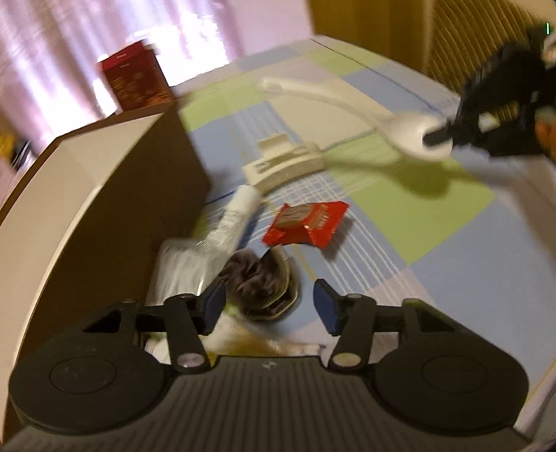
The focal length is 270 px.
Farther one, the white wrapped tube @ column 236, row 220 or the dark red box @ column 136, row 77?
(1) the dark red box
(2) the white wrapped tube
(1) the dark red box
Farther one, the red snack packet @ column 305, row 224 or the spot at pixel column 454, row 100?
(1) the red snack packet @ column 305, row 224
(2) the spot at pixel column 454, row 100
(2) the spot at pixel column 454, row 100
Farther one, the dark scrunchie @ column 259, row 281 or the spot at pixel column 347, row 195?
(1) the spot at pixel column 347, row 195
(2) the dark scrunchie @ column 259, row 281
(1) the spot at pixel column 347, row 195
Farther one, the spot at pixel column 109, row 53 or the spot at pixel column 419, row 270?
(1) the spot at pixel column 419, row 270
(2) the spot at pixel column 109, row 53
(2) the spot at pixel column 109, row 53
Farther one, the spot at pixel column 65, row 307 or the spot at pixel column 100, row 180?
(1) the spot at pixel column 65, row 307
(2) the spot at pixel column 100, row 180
(2) the spot at pixel column 100, row 180
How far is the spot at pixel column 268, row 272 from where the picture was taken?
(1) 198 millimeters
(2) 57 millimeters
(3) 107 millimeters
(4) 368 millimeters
(1) 198 millimeters
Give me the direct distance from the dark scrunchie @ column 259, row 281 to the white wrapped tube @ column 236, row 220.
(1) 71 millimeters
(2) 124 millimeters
(1) 71 millimeters
